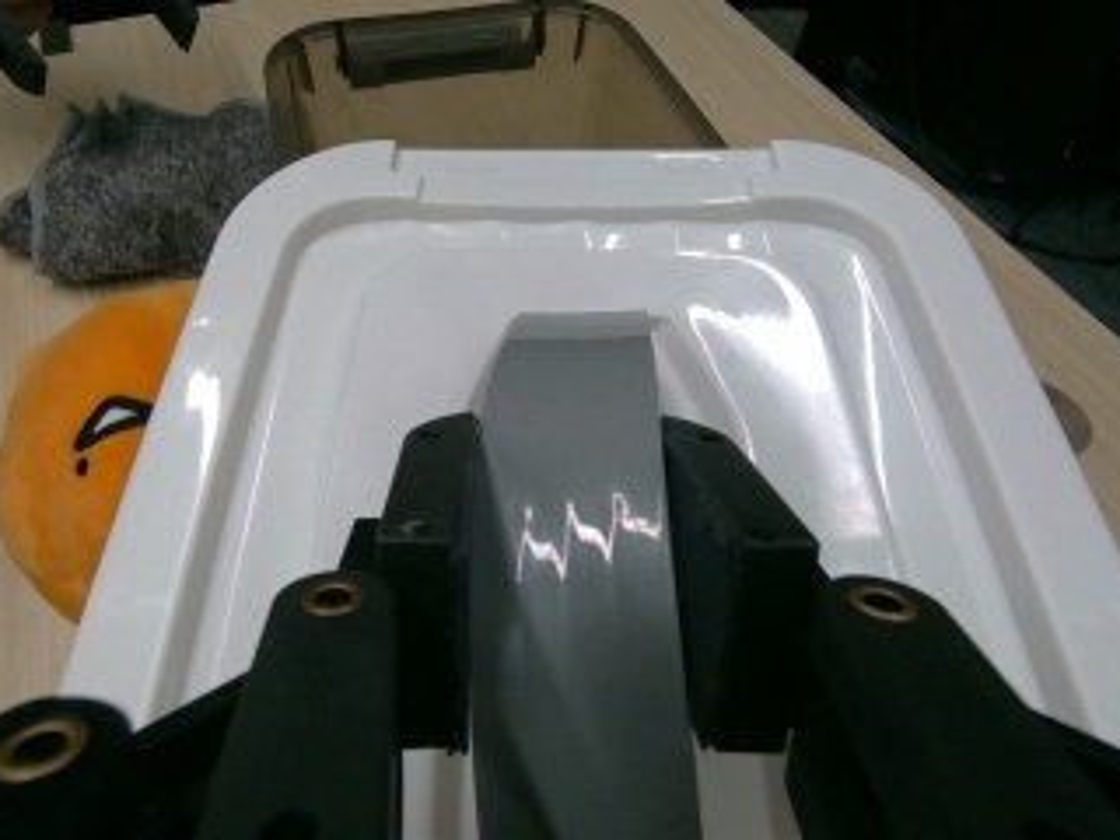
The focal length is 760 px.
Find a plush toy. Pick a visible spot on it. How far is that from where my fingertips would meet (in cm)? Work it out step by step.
Where the fingertips would meet: pixel (546, 464), depth ~ 11.2 cm
Plush toy: pixel (92, 372), depth ~ 24.6 cm
Forward = object depth - fingertip depth = 24.6 - 11.2 = 13.4 cm
Right of the fingertips ~ -13.6 cm
Down from the fingertips ~ -2.2 cm
Total distance = sqrt(forward**2 + right**2 + down**2) = sqrt(13.4**2 + (-13.6)**2 + (-2.2)**2) = 19.2 cm
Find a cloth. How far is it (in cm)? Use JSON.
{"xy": [145, 180], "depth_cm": 39.6}
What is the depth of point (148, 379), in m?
0.24
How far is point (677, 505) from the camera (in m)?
0.09
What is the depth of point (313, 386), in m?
0.16
